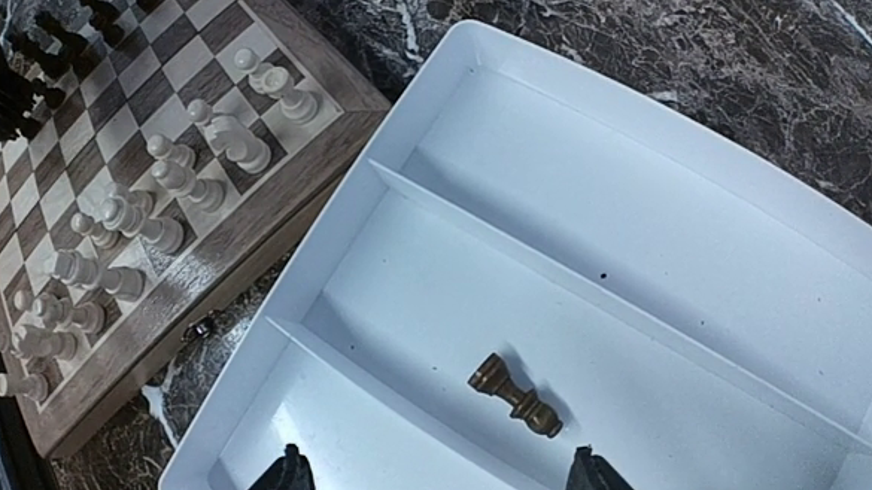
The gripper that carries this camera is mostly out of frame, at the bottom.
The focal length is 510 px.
Query: What's the distance between the gripper's fingertips and the white tray near (646, 209) (inches)? No need to be exact.
Result: The Euclidean distance from the gripper fingertips to the white tray near (646, 209) is 7in.
